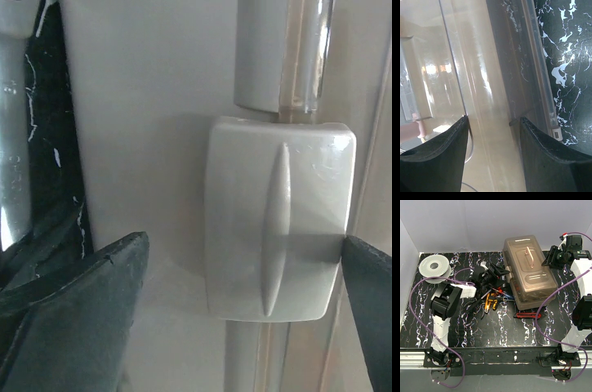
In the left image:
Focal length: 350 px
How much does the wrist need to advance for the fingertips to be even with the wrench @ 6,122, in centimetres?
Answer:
~3.0 cm
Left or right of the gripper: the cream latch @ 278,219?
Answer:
Right
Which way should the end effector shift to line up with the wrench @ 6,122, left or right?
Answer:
Left
